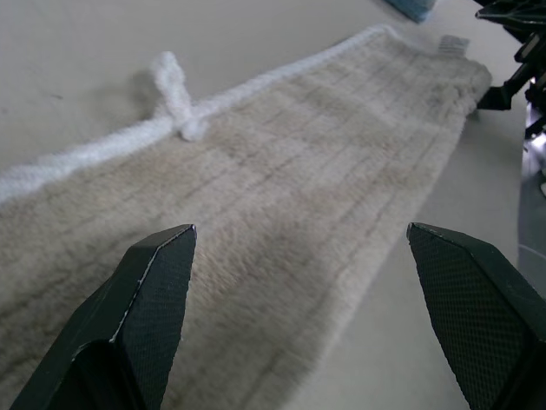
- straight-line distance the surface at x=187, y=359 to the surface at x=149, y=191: 2.3 inches
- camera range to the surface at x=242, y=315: 4.3 inches
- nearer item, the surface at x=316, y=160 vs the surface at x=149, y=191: the surface at x=149, y=191
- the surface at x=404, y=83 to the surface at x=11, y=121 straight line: 9.9 inches
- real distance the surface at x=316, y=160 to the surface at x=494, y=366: 4.6 inches
